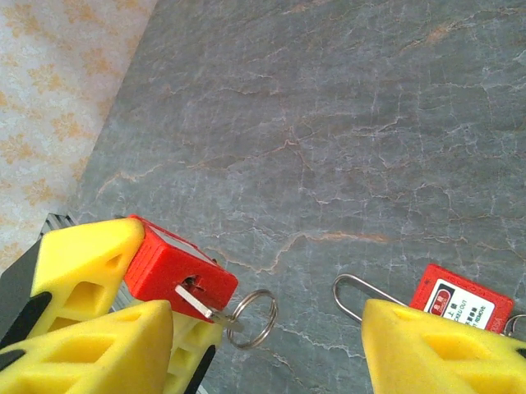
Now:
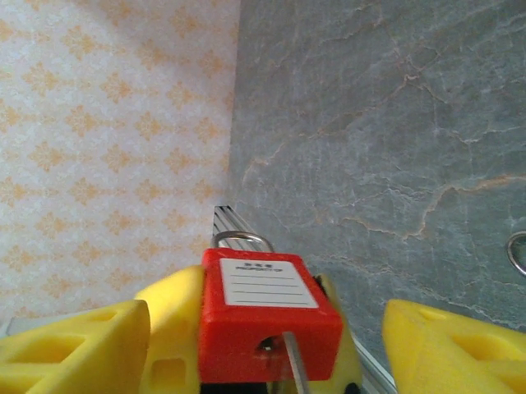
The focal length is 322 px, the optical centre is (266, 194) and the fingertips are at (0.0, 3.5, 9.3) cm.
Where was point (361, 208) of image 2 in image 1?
[224, 241]
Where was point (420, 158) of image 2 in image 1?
[284, 207]
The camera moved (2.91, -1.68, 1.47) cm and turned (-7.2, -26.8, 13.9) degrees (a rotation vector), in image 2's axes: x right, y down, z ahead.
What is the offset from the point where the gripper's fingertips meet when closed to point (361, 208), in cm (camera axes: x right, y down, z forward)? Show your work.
In image 1: (224, 241)
Lens distortion: small
Corrected for the turn = (224, 241) rotated by (7.2, 26.8, -13.9) degrees = (386, 191)
Shift in x = 386 − 361 = 25 px
Pixels from centre = 386 − 266 = 120 px
Depth = (focal length × move right − pixels from centre × move ahead) ÷ shift = (322 × 2.91 − 120 × 1.47) ÷ 25 = (937.02 − 176.4) ÷ 25 = 760.62 ÷ 25 = 30.4 cm
Right of the camera = (x − centre x) × depth ÷ focal length = (361 − 266) × 30.4 ÷ 322 = 9.0 cm
Down from the camera = (y − centre y) × depth ÷ focal length = (208 − 194) × 30.4 ÷ 322 = 1.3 cm
From the fingertips = (right, down, depth) − fingertips = (9.0, 1.3, 30.4) − (0.0, 3.5, 9.3) = (9.0, -2.2, 21.1) cm
Would the fingertips close on that exact spot? no
